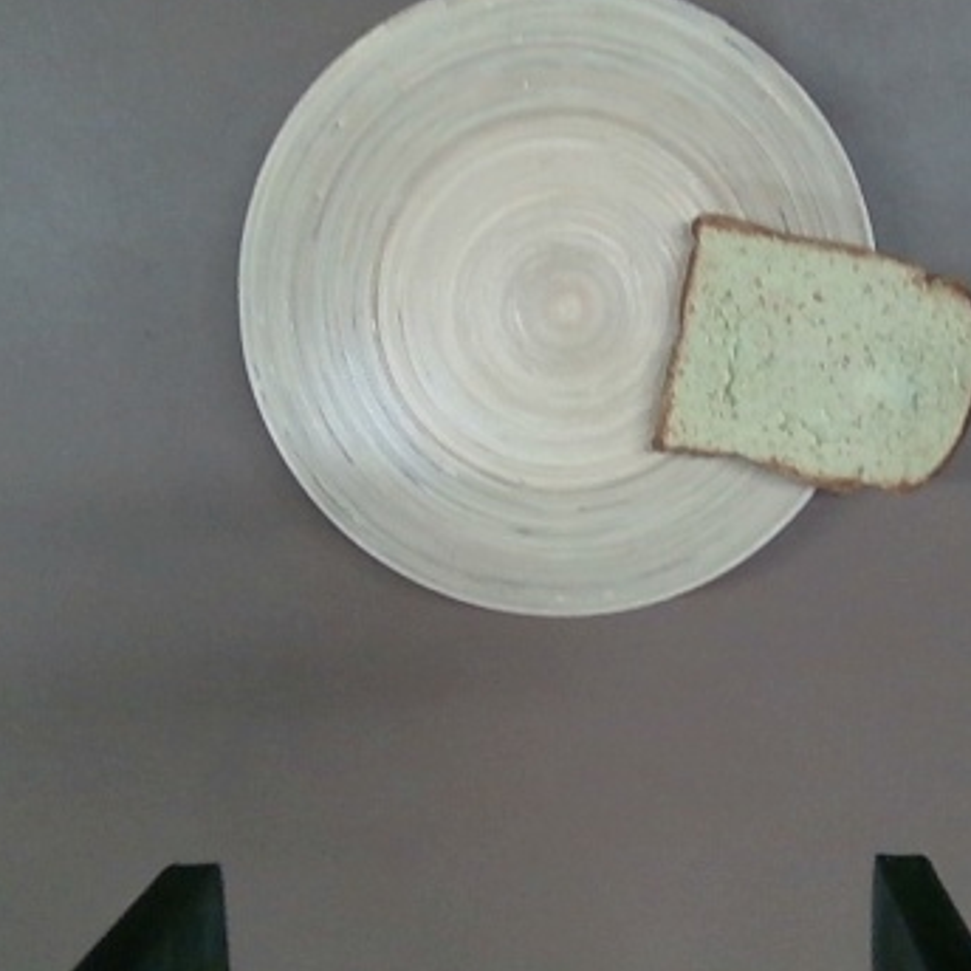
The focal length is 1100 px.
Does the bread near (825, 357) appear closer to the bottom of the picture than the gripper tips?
no

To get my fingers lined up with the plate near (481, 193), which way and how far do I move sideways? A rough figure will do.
6 centimetres to the left

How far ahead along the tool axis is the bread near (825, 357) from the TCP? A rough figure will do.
approx. 35 centimetres

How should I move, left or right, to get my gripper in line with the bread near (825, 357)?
right

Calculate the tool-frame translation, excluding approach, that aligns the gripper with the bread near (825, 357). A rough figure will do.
10 centimetres to the right, then 8 centimetres up

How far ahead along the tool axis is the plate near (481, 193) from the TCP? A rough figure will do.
approx. 38 centimetres

